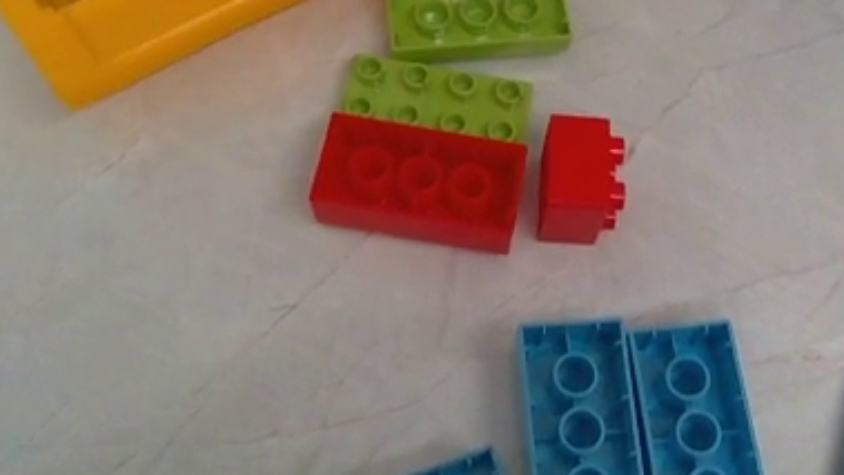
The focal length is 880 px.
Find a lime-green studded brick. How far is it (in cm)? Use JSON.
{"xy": [502, 12], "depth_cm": 31.8}
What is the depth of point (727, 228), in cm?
29.9
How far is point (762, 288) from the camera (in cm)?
29.2
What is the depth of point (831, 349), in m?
0.285
